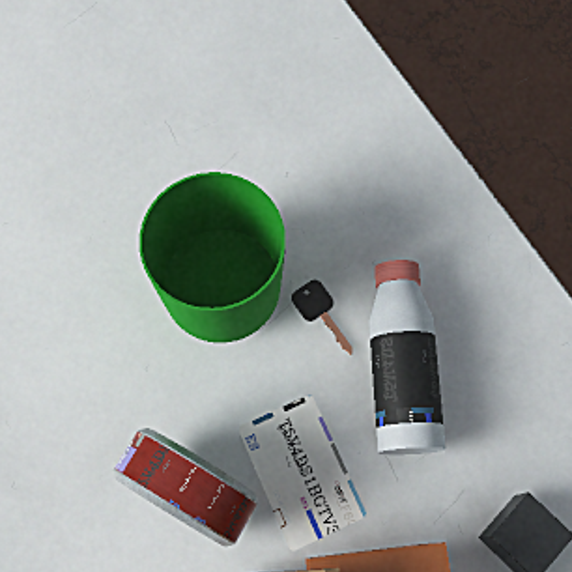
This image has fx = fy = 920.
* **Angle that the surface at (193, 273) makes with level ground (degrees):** 0°
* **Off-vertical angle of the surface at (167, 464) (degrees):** 75°
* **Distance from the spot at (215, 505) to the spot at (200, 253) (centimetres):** 18.9 cm
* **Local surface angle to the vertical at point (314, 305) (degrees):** 89°
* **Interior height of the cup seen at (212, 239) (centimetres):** 9.4 cm
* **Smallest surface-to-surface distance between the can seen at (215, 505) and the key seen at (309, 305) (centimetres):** 11.4 cm
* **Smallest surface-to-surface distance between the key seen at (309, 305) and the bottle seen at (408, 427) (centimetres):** 1.5 cm
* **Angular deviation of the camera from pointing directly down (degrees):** 16°
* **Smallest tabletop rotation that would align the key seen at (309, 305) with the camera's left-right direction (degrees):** 55°
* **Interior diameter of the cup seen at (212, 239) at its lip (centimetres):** 8.4 cm
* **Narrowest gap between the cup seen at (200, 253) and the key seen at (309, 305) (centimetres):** 0.8 cm
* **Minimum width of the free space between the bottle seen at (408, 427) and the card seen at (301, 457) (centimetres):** 2.6 cm
